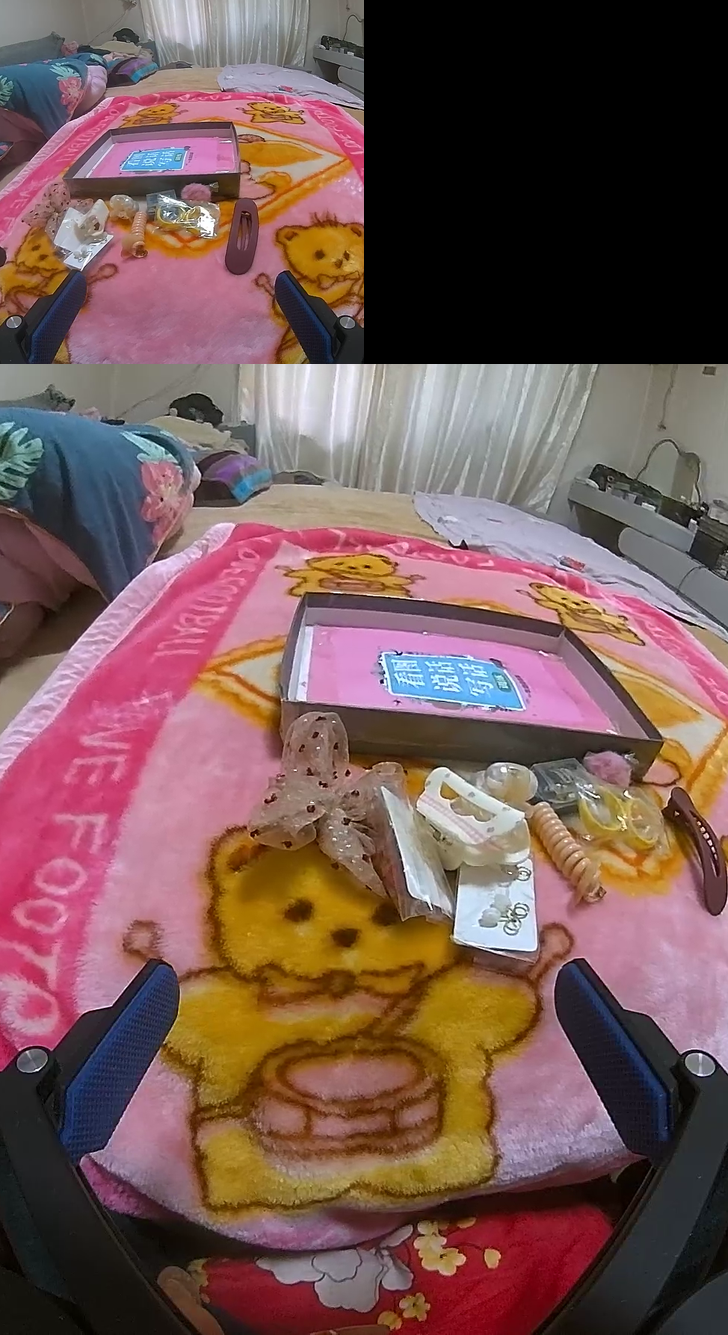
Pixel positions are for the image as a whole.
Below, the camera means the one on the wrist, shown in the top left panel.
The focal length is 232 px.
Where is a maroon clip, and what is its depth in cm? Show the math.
Location: (242, 240)
Opposite edges: (229, 234), (258, 239)
Size in pixels = sqrt((258 - 229)^2 + (239 - 234)^2) = 29 px
True size ≈ 3.4 cm
Depth = focal length * true size / size in pixels = 232 * 3.4 / 29 = 27.2 cm
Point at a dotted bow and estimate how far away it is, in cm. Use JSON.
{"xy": [47, 208], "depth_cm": 30.2}
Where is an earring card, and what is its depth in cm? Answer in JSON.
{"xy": [81, 253], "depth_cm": 25.7}
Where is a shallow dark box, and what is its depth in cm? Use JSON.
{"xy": [145, 188], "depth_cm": 35.2}
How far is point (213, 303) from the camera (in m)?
0.215
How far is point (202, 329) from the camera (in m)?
0.199
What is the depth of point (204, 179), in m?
0.327
